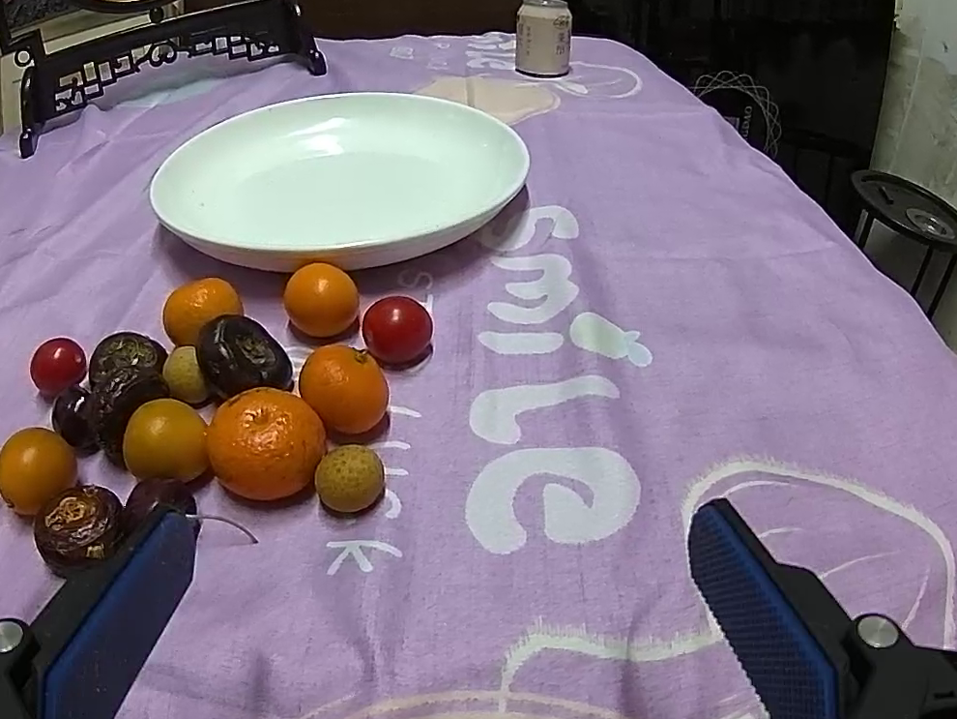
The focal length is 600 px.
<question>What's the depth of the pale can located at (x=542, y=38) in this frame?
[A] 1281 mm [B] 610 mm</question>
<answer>[B]</answer>
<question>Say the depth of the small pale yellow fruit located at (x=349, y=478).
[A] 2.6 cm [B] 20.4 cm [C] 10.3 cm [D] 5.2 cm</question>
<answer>[B]</answer>
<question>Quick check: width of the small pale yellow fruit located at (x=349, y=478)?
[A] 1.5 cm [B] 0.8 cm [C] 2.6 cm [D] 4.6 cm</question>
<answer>[C]</answer>
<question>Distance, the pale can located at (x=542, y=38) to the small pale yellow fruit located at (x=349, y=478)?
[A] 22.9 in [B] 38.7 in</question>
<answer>[A]</answer>
